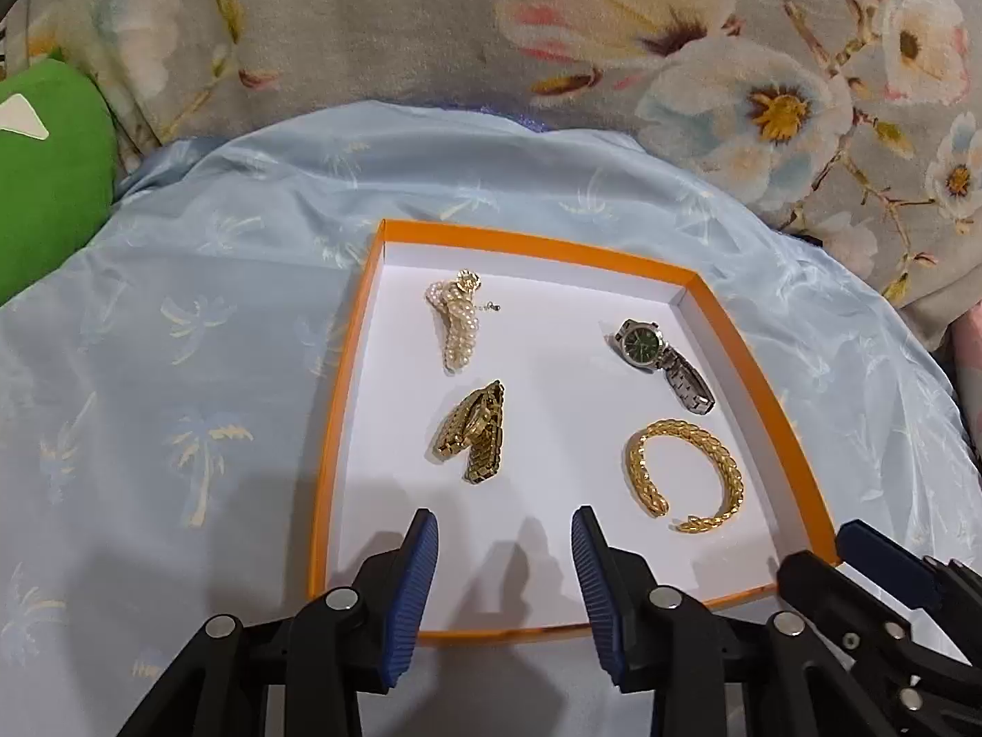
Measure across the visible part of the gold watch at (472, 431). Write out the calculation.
Real size ≈ 2.5 cm
Edges: (440, 431), (502, 432)
Apparent size = √((502 − 440)² + (432 − 431)²) = 62 px
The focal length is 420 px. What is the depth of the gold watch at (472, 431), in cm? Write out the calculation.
Distance from the camera = focal length × real size ÷ apparent size = 420 × 2.5 ÷ 62 = 16.9 cm
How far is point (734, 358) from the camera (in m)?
0.223
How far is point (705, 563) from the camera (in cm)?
15.8
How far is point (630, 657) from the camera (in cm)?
6.6
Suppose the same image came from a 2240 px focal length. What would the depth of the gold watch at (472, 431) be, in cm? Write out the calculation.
Distance from the camera = focal length × real size ÷ apparent size = 2240 × 2.5 ÷ 62 = 90.3 cm
